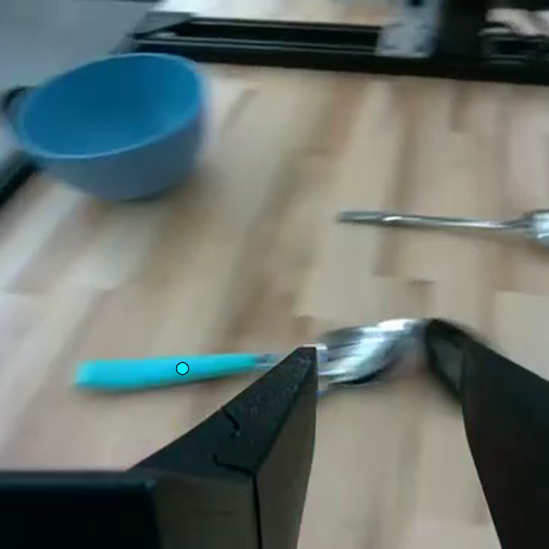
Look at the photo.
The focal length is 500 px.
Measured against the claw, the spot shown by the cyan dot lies left.
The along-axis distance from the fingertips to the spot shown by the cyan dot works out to 17.0cm.
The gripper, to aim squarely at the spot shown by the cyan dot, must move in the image down.
